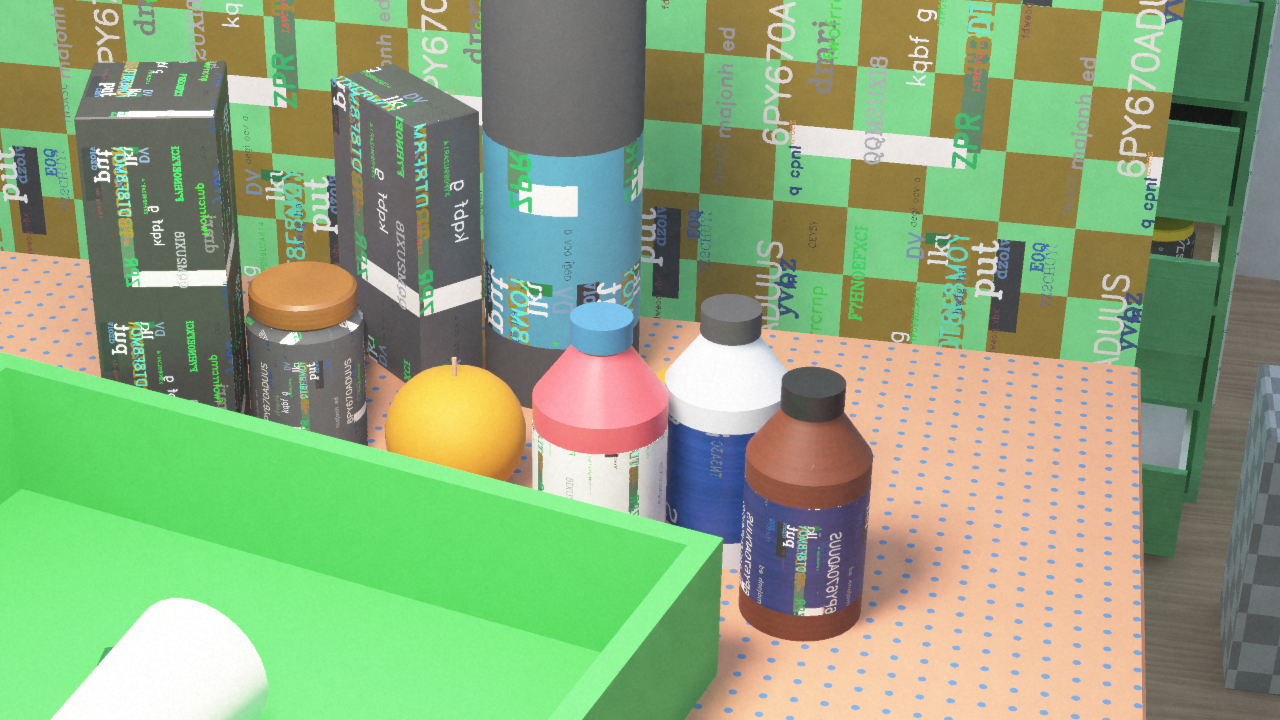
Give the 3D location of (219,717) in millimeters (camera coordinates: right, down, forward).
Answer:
(-177, 151, 964)

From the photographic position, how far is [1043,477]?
1.229 meters

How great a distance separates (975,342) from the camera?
5.169ft

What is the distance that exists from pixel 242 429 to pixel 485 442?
125mm

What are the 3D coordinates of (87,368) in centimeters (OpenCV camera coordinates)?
(-31.7, 0.5, 131.4)

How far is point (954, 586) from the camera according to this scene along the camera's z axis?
1.135 meters

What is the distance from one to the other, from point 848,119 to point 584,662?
0.564 meters

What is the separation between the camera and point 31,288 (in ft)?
4.600

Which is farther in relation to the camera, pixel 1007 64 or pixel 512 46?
pixel 1007 64

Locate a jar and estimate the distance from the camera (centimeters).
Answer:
(307, 350), 117.2 centimeters

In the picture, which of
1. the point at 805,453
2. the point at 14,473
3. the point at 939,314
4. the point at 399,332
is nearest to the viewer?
the point at 805,453

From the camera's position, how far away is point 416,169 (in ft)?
4.025

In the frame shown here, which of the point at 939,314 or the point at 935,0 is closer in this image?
the point at 935,0

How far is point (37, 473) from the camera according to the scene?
3.880 feet

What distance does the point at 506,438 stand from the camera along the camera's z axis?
116.8cm

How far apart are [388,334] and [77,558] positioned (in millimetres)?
244

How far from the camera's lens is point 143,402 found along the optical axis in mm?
1130

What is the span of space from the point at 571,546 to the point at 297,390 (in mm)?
206
